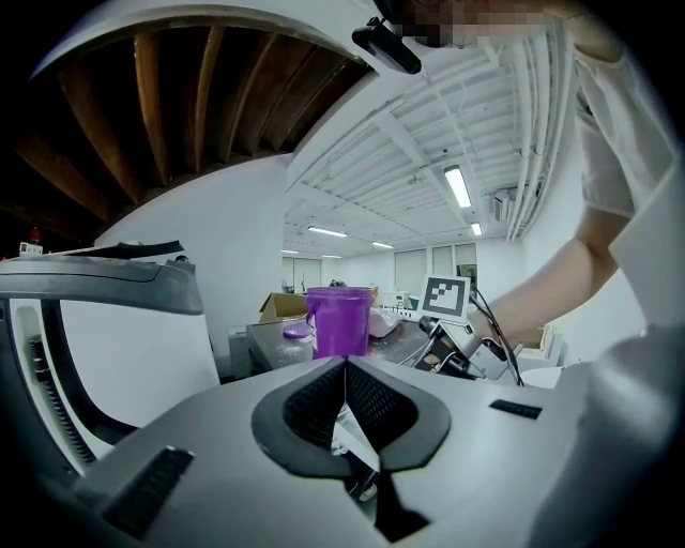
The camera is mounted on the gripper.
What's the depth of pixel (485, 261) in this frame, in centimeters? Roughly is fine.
416 cm
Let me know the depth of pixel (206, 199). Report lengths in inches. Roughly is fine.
42 in
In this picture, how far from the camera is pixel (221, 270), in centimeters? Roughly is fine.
127 cm
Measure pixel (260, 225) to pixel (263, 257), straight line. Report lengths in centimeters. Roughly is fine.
34 cm
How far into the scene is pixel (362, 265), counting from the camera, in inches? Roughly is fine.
190 in
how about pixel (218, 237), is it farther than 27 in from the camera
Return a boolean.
true
